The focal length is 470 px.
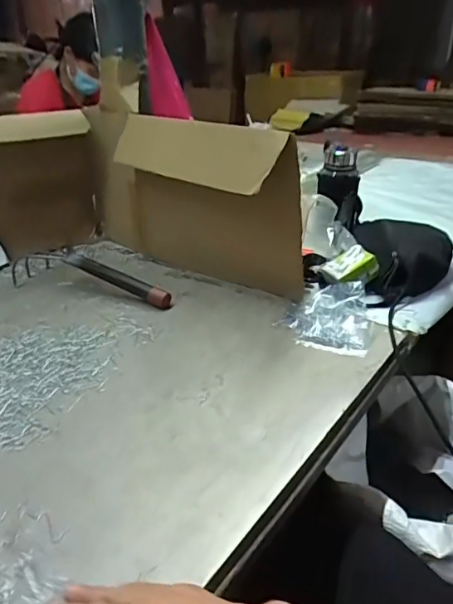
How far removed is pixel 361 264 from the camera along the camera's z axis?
0.752 m

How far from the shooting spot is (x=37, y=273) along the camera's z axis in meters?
0.898

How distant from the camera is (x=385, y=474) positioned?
74.8cm

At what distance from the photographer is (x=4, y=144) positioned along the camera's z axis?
2.997 ft

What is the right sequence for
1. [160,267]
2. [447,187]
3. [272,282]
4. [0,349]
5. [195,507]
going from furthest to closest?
[447,187] → [160,267] → [272,282] → [0,349] → [195,507]

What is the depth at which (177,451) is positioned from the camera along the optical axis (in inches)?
18.86

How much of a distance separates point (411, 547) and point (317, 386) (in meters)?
0.204

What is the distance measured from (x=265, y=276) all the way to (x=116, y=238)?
41.7 cm

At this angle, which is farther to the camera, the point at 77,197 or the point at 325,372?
the point at 77,197

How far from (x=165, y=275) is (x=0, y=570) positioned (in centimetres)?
56.0

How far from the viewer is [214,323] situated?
0.698 m

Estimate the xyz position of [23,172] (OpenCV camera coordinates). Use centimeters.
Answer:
(-40.5, -25.9, 94.5)

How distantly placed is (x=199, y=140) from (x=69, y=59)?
4.249 ft

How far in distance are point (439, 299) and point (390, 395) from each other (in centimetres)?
16.7

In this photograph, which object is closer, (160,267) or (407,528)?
(407,528)

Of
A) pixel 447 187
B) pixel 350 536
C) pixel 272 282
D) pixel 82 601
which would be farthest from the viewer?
pixel 447 187

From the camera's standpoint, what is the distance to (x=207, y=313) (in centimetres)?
73.5

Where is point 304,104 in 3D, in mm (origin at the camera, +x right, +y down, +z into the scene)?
(409, -1028, 2472)

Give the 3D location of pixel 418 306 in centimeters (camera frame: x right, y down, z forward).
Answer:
(28.7, 0.7, 70.7)

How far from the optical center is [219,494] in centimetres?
42.8

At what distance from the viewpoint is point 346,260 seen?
76.9 cm

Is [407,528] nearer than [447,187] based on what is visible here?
Yes

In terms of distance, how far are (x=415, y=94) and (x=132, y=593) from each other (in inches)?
105.52
